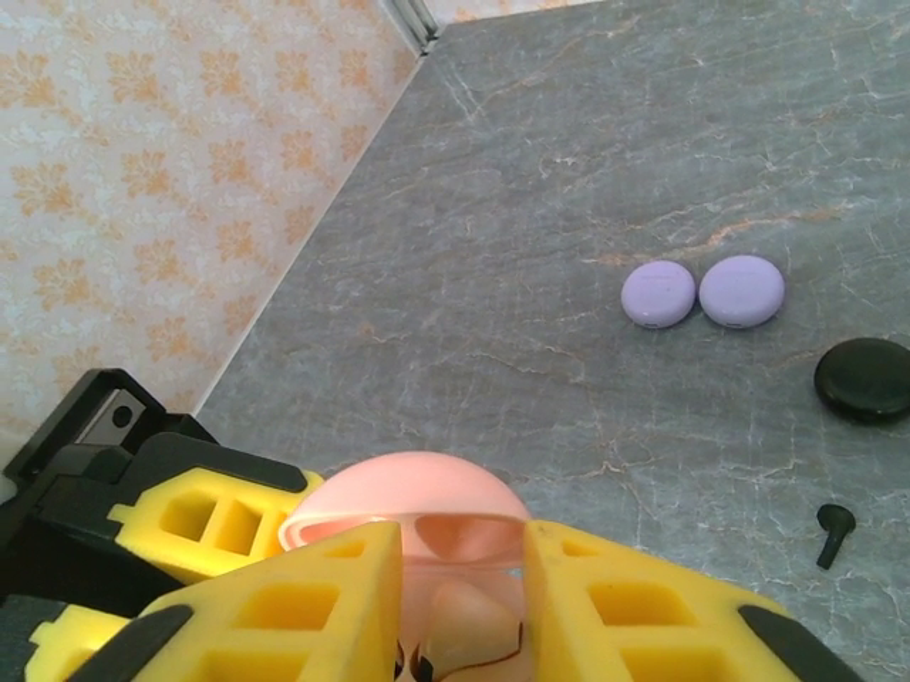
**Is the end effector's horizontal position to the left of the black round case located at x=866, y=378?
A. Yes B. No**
A.

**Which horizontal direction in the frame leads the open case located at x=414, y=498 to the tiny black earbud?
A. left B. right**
B.

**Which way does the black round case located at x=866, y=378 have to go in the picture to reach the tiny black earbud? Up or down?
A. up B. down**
B.

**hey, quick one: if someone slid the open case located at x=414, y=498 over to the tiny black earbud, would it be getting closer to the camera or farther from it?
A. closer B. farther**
B.

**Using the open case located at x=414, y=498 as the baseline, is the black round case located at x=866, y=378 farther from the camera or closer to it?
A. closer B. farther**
B.

